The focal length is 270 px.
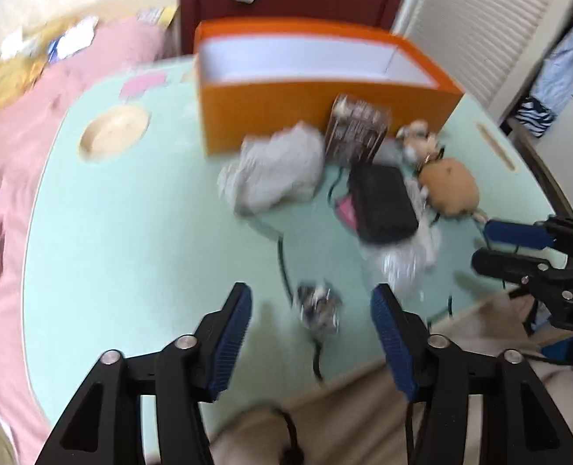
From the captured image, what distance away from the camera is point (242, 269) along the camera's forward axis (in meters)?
0.160

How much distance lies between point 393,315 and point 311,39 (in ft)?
0.922

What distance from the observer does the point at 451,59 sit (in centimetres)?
58.2

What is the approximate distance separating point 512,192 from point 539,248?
14.4 centimetres

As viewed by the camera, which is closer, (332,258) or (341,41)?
(332,258)

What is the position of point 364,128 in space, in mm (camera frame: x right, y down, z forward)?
(49, -67, 160)

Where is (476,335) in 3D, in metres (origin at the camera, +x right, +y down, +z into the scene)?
(0.133, 0.076, 0.147)

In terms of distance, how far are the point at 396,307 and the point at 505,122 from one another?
730 millimetres

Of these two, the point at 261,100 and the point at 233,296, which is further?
the point at 261,100

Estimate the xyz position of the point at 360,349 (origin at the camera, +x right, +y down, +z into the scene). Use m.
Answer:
(0.042, 0.069, 0.142)

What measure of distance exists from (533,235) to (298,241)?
0.166 metres

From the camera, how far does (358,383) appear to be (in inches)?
5.22

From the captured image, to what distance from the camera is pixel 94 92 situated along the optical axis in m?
0.236

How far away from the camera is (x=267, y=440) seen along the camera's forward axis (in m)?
0.113

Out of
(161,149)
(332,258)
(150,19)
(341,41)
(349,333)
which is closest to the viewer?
(349,333)

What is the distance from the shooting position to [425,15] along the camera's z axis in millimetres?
616

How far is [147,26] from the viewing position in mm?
514

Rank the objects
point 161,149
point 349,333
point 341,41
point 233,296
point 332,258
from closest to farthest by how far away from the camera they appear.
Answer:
point 233,296
point 349,333
point 332,258
point 161,149
point 341,41

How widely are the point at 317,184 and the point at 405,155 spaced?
3.17 inches

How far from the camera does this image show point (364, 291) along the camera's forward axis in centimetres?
16.0

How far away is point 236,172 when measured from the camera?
0.166 m

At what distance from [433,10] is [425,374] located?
103.3cm
